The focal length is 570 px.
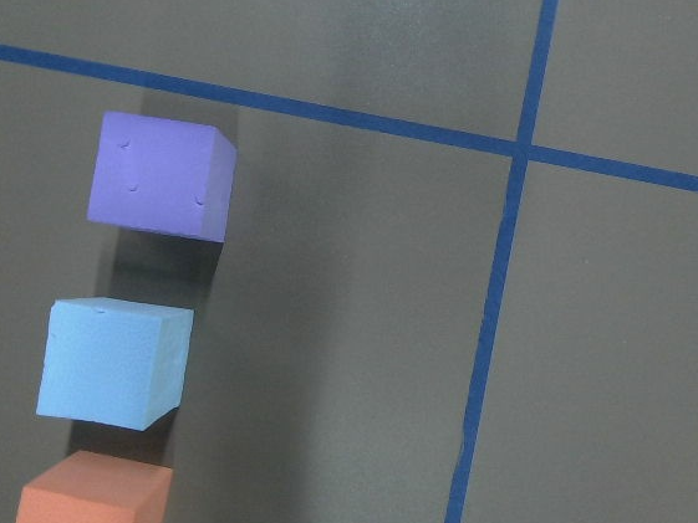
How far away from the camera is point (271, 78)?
36.9 cm

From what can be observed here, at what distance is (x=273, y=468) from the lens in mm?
365

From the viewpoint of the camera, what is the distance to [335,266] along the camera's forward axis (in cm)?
36.7

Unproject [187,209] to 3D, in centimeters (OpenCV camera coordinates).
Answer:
(-8.7, -2.8, 30.7)

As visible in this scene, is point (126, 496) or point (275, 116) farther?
point (275, 116)

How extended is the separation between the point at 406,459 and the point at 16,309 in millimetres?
266

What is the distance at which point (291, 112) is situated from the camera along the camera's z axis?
0.369 meters

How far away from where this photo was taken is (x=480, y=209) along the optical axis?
0.368 meters

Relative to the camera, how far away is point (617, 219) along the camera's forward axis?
1.204 ft

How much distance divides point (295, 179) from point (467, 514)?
0.239 metres

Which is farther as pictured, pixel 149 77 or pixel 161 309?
pixel 149 77

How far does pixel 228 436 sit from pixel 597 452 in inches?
9.21

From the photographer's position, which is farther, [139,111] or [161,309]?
[139,111]

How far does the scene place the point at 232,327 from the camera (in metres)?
0.366

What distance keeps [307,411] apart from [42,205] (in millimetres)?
215

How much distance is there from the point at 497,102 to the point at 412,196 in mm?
82

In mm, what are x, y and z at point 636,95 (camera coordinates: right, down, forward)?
(186, -108, 368)

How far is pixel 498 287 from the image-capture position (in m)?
0.367

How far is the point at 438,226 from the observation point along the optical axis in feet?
1.205

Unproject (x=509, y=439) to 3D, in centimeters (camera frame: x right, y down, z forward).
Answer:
(10.1, 11.3, 36.5)
